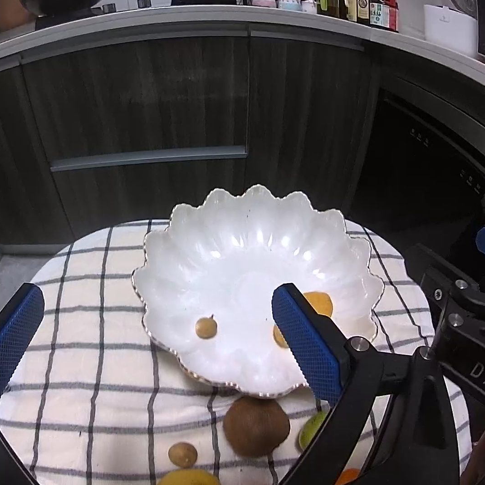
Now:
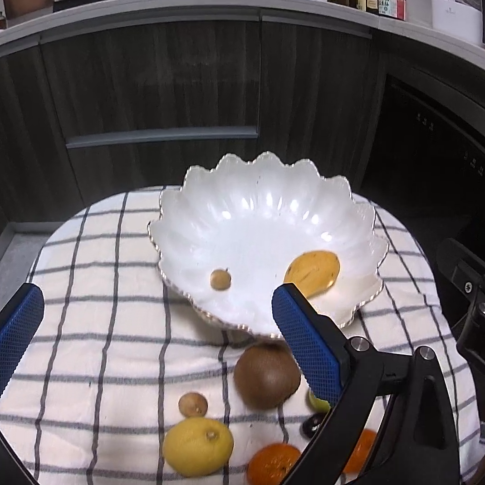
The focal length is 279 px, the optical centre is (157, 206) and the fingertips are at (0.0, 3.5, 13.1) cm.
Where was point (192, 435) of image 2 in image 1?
out of view
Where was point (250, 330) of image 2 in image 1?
[238, 387]
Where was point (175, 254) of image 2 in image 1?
[161, 301]
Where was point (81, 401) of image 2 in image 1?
[73, 449]
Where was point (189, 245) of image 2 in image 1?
[177, 289]
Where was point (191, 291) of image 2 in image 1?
[176, 343]
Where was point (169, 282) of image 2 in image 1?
[152, 338]
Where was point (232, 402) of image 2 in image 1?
[221, 449]
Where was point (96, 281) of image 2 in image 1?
[81, 326]
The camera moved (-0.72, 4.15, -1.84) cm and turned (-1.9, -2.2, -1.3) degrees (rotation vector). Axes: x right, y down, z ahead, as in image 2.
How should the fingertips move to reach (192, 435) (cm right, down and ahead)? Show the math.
Same point in image 1: out of view, so can't triangulate
Estimated depth ≈ 14.6 cm
Right of the camera ≈ 2.5 cm
Down from the camera ≈ 16.2 cm
From the fingertips = (right, down, depth) − fingertips = (2.5, 16.2, 14.6) − (0.0, 3.5, 13.1) = (2.5, 12.7, 1.5) cm
Is that point where the fingertips would close? no
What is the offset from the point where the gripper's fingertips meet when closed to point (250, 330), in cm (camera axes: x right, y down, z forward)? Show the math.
Same point in image 1: (238, 387)
Lens distortion: too large to triangulate
Estimated depth ≈ 21.1 cm
Right of the camera ≈ 7.9 cm
Down from the camera ≈ 10.6 cm
From the fingertips = (right, down, depth) − fingertips = (7.9, 10.6, 21.1) − (0.0, 3.5, 13.1) = (7.9, 7.1, 8.0) cm
Is that point where the fingertips would close? no
